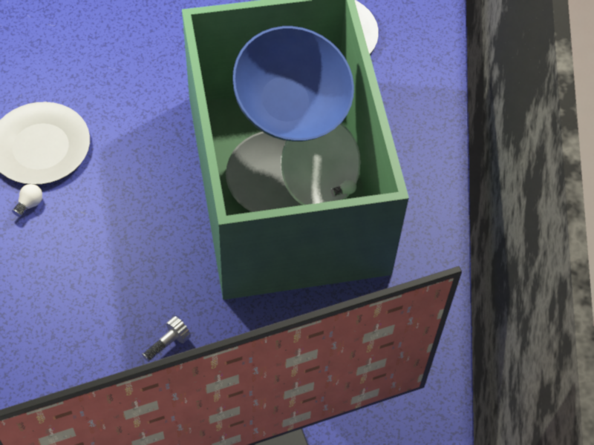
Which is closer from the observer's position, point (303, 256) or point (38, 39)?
point (303, 256)

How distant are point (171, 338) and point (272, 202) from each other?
28.3cm

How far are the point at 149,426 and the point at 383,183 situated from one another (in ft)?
1.81

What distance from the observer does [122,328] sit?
1671 millimetres

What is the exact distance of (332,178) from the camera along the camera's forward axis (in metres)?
1.77

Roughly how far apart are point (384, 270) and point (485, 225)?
219 mm

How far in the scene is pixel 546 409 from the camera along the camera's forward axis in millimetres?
1308

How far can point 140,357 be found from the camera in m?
1.65

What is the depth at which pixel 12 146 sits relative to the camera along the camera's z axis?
71.85 inches

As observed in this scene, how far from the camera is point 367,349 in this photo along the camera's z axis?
1.30 metres

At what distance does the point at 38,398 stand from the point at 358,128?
0.81 meters

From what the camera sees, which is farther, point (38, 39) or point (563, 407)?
point (38, 39)

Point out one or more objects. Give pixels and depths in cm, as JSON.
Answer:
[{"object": "bolt", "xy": [167, 339], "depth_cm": 163.5}, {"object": "bulb", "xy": [27, 199], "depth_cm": 174.6}]

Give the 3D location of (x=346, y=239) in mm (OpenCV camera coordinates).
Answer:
(70, 25, 1611)

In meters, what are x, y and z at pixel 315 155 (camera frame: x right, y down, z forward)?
(0.028, -0.103, 1.752)

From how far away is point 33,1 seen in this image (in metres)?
1.99

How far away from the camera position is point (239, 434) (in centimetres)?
138.3

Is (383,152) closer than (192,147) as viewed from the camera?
Yes
